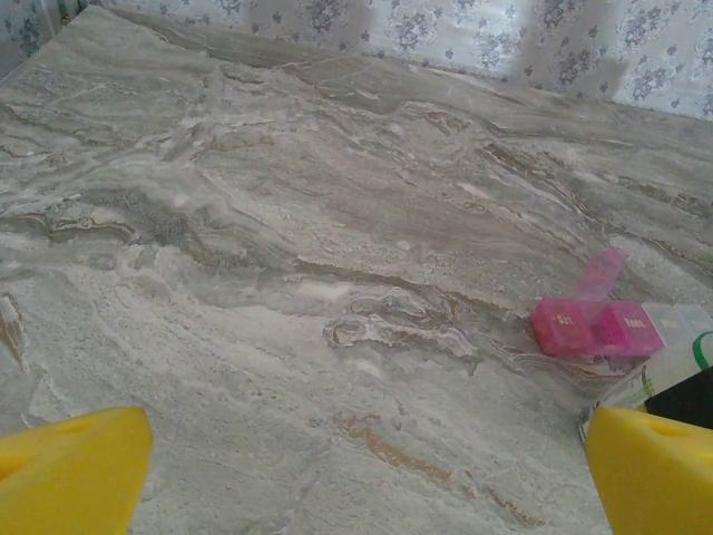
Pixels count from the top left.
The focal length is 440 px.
From the look of it, pixel (99, 397) is 23.1 cm from the camera.
Comparing how far pixel (671, 253) and pixel (665, 312) are from the camera, the nearer is pixel (665, 312).
The offset in depth of pixel (247, 314) relative to pixel (70, 389) is 5.1 cm.
